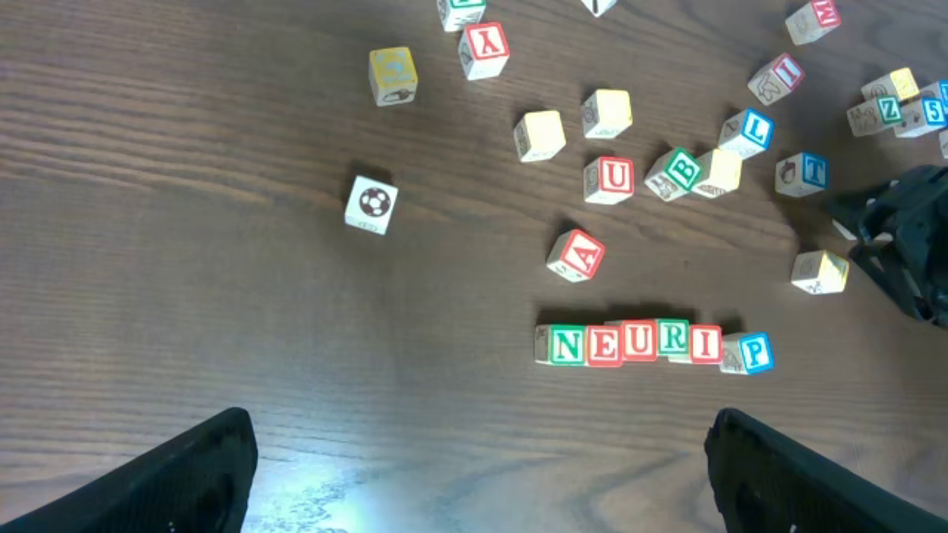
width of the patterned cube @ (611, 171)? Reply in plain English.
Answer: A grasp on the patterned cube @ (611, 171) requires a jaw opening of about 39mm.
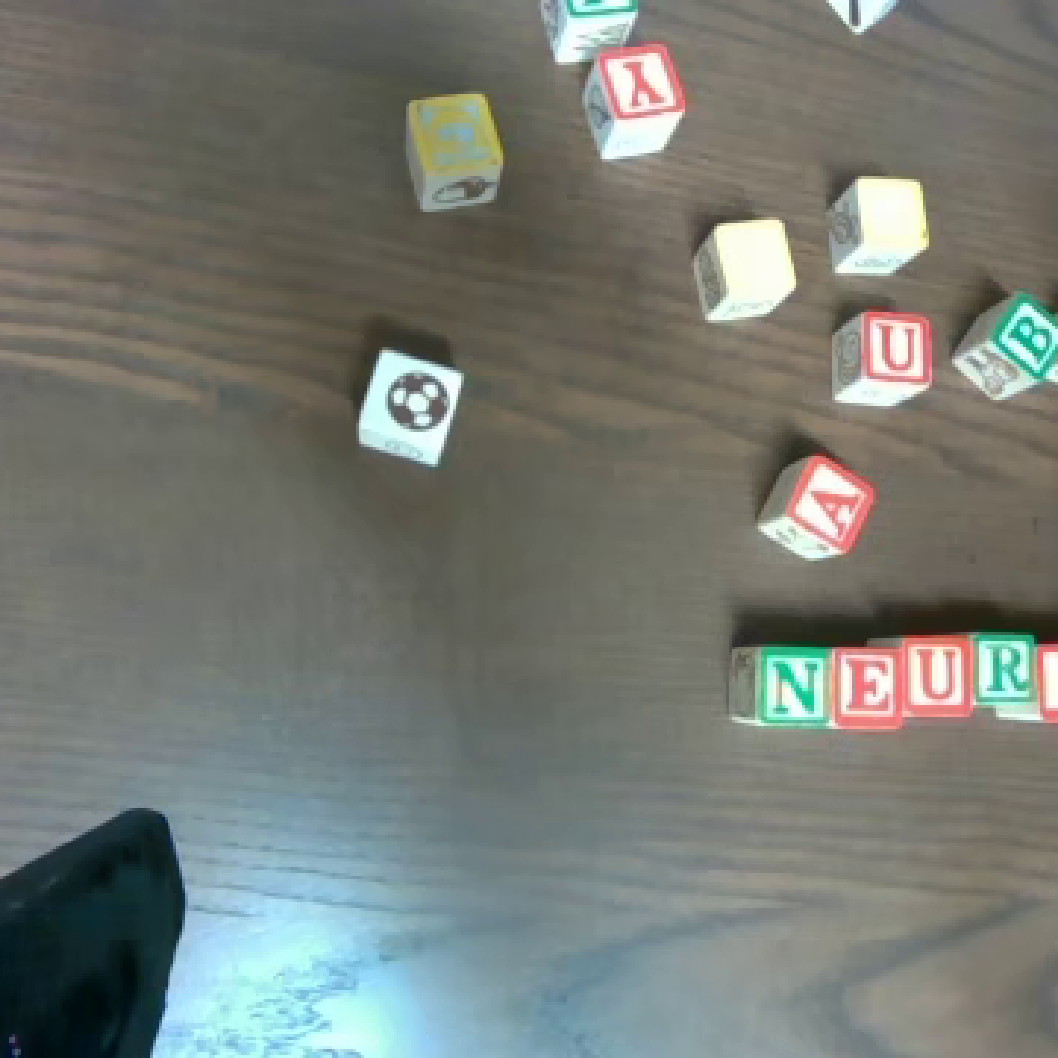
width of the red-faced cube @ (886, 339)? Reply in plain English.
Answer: A grasp on the red-faced cube @ (886, 339) requires a jaw opening of about 39mm.
